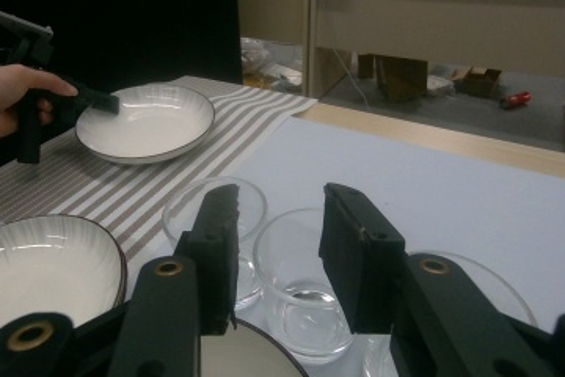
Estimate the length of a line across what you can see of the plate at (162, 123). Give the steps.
Real span ≈ 18.0 cm
Edge pixels: (77, 134), (214, 114)
Span in the image = √((214 - 77)² + (134 - 114)²) = 138 px
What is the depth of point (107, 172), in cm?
43.1
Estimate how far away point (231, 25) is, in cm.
141.3
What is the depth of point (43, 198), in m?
0.400
